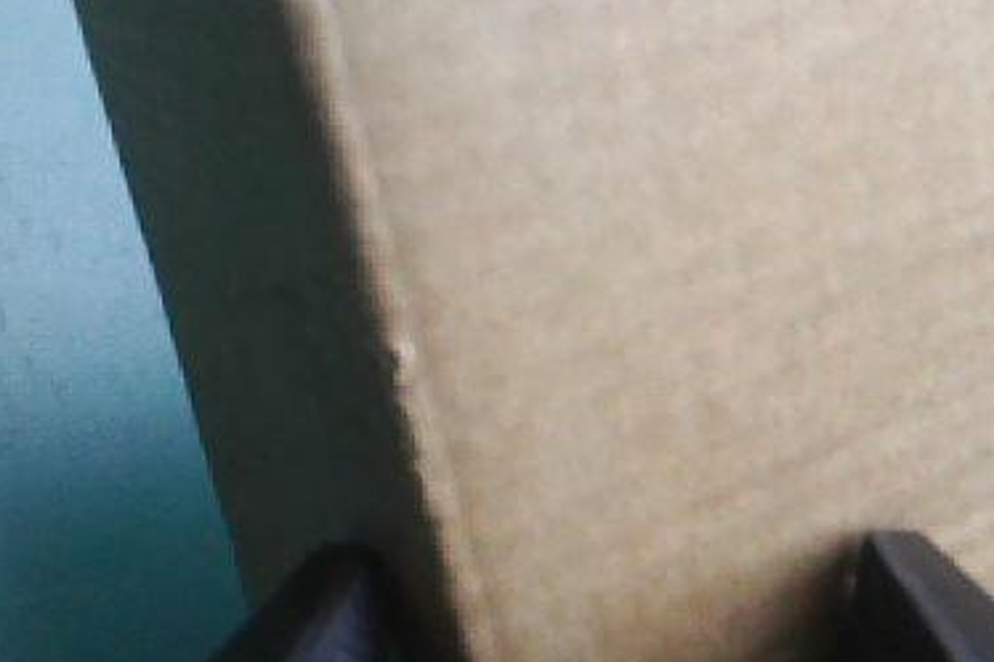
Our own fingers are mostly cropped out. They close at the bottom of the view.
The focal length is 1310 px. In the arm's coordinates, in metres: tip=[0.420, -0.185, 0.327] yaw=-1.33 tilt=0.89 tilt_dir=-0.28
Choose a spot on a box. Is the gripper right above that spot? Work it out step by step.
Box: at (697, 152)
Spot straight below the gripper: (631, 632)
Gap right in the picture ~ -0.010 m (measured parallel to the ground, though from here the point appears right of the landing spot)
Gap up in the picture ~ 0.034 m
Picture right, in the arm's axes = (cos(yaw), sin(yaw)) = (cos(-1.33), sin(-1.33)) = (0.238, -0.971)
Picture up, in the arm's axes = (-sin(yaw), cos(yaw)) = (0.971, 0.238)
Move = gap right * picture right + gap up * picture up = -0.010 * (0.238, -0.971) + 0.034 * (0.971, 0.238) = (0.031, 0.018) m
New position = tip + move = (0.420, -0.185) + (0.031, 0.018) = (0.451, -0.167) m
Distance to move = sqrt(0.031**2 + 0.018**2) = 0.036 m
Lined up (within 0.02 m)? 0.036 >= 0.02, so no
